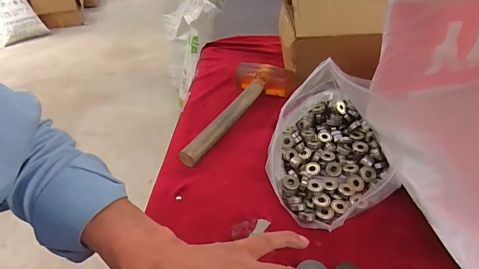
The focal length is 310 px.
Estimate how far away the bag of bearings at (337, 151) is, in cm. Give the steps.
Edges: (315, 68), (358, 214)
Physical size ≈ 20.0 cm
Size in the image = sqrt((358 - 315)^2 + (214 - 68)^2) = 152 px
Distance from the camera = focal length * physical size / size in the image = 310 * 20.0 / 152 = 40.8 cm
